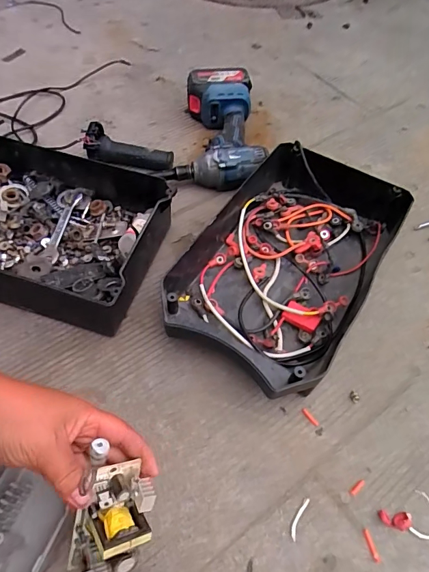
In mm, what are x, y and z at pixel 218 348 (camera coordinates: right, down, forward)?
(5, 78, 504)

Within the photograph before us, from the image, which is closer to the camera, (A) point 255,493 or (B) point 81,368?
(A) point 255,493

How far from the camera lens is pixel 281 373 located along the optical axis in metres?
0.450

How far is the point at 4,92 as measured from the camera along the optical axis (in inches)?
29.25

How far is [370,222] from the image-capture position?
0.613 metres

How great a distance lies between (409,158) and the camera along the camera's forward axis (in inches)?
29.35

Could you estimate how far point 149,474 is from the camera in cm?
33.7

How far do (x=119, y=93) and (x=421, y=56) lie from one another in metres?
0.768

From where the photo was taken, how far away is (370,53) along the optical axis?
38.43 inches

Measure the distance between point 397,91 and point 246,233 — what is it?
1.900 feet

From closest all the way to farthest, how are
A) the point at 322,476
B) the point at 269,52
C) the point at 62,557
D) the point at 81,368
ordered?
1. the point at 62,557
2. the point at 322,476
3. the point at 81,368
4. the point at 269,52

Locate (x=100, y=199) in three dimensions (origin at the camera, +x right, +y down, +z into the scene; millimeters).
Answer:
(-168, -128, 597)

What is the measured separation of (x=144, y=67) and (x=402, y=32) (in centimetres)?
73.6

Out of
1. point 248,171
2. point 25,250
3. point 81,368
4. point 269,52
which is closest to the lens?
point 81,368

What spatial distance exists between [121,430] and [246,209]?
15.08 inches

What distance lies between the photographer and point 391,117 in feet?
2.752

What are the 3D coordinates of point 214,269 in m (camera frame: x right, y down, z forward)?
(0.000, -0.023, 0.569)

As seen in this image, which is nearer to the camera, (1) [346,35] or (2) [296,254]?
(2) [296,254]

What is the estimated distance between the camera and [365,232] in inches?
23.95

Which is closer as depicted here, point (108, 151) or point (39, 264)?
point (39, 264)

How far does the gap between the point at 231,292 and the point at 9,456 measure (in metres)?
0.334

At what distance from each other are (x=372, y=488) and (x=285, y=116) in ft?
2.176

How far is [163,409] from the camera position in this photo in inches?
18.14
